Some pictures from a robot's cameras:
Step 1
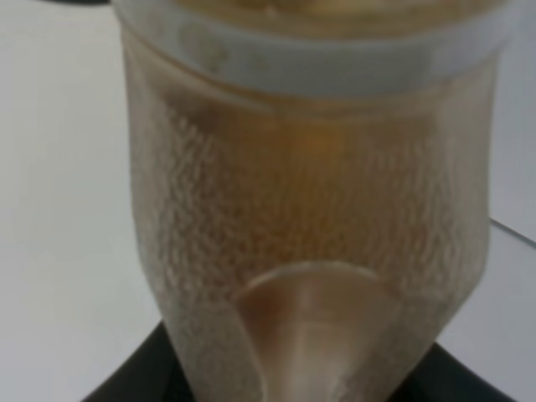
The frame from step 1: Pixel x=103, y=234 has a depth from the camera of 23.8 cm.
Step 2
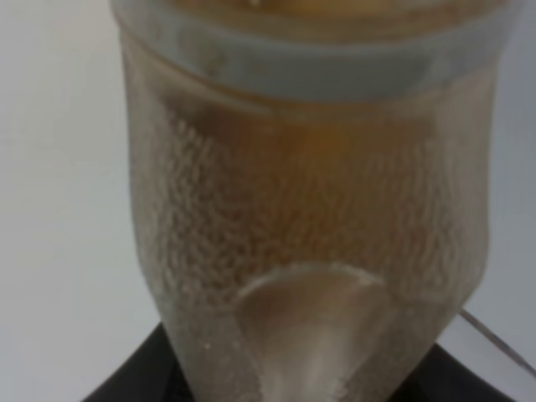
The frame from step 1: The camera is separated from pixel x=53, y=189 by 21.1 cm.
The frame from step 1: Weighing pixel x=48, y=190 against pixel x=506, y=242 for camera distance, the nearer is pixel x=48, y=190.
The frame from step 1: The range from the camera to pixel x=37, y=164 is 20.2 cm.
